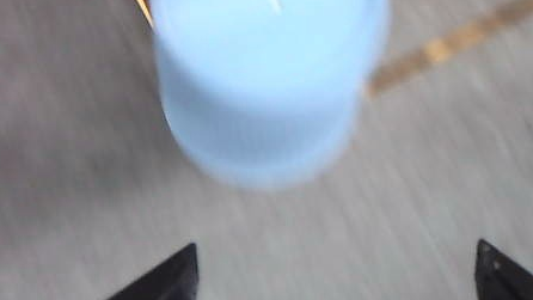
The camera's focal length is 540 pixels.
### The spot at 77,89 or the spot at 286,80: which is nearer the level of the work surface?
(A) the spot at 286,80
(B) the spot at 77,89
(B) the spot at 77,89

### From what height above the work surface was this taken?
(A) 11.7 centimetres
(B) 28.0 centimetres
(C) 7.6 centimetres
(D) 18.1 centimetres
(B) 28.0 centimetres

